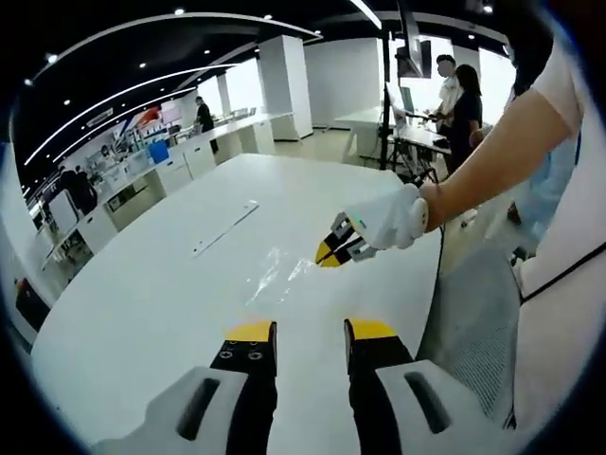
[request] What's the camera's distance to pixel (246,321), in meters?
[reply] It's about 0.34 m away.
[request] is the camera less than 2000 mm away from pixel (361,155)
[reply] no
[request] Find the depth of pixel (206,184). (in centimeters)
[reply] I'd say 89 cm.
